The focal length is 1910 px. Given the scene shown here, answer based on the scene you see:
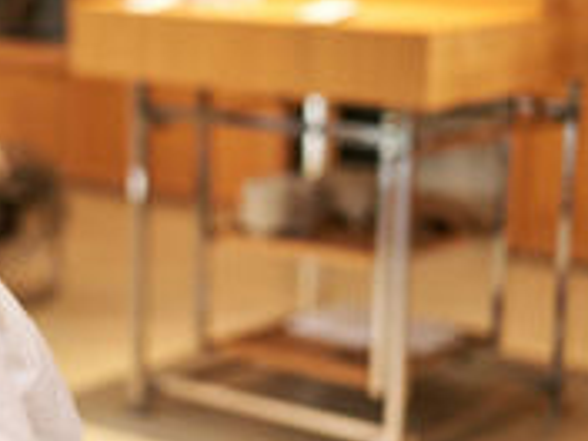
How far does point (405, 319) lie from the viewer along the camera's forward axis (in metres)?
3.95

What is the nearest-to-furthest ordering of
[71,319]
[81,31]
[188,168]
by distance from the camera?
[81,31] → [71,319] → [188,168]

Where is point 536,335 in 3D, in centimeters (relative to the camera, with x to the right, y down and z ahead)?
(64, 31, 525)

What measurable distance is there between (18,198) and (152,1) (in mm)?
1402

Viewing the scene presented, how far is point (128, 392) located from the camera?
462cm

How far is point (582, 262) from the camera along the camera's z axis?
6.12 meters

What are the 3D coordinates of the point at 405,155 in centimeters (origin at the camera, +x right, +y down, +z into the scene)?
(22, -13, 387)

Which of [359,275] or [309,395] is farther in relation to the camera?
[359,275]

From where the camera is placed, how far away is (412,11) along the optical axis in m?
3.95

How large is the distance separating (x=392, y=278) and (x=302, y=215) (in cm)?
45

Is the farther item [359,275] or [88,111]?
[88,111]

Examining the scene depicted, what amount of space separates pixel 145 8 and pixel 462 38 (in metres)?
0.72

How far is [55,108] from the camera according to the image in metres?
7.34

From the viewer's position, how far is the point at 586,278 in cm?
593

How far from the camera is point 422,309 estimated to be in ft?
18.0

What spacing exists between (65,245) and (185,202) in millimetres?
821

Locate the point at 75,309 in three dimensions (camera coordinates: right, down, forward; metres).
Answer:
(-0.63, 0.26, 5.48)

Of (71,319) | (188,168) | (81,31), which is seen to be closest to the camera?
(81,31)

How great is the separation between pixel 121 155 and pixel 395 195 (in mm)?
3438

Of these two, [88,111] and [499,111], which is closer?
[499,111]

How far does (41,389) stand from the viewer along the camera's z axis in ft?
5.26

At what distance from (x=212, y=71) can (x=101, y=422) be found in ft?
3.08

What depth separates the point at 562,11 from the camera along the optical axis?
401cm
